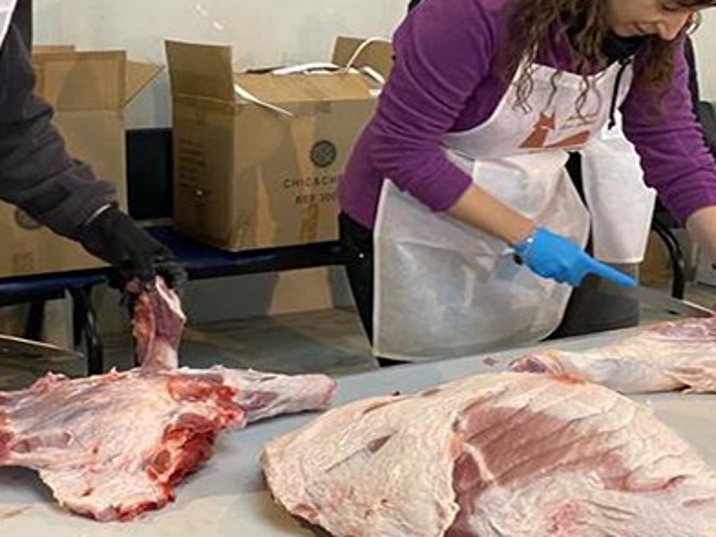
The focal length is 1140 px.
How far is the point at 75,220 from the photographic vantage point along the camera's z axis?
2369 millimetres

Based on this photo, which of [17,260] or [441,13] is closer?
[441,13]

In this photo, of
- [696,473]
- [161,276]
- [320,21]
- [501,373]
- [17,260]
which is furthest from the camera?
[320,21]

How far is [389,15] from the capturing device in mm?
5606

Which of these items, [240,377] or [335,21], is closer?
[240,377]

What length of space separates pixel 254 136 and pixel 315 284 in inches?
57.8

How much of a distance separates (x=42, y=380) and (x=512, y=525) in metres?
0.84

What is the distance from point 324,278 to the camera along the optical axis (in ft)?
18.9

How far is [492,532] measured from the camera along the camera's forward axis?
1.54m

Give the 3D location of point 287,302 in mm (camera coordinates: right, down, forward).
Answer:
(-352, 166, 5689)

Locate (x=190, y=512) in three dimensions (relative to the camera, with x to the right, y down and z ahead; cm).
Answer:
(-24, 35, 165)

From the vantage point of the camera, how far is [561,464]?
1613 millimetres

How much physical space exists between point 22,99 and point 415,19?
0.85 m

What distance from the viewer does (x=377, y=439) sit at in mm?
1688

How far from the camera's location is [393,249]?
2.65 m

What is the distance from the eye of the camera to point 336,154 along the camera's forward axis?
4664mm

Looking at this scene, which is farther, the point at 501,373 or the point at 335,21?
the point at 335,21

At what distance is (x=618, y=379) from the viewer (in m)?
2.18

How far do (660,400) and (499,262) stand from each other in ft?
2.02

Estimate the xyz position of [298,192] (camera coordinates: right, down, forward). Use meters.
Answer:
(-0.24, -0.31, 4.57)

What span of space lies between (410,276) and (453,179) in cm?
29

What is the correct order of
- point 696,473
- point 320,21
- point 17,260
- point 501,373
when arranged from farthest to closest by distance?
point 320,21, point 17,260, point 501,373, point 696,473

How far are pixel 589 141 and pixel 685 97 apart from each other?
1.08 ft
